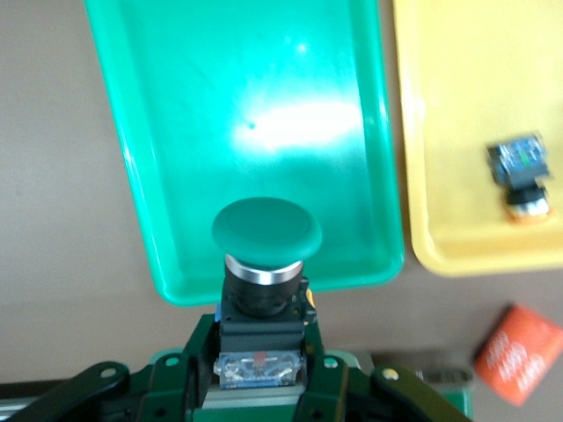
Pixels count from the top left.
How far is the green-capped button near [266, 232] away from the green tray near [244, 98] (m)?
0.234m
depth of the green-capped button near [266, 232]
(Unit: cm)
12.6cm
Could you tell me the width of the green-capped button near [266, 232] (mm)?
41mm
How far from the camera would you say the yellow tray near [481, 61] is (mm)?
302mm
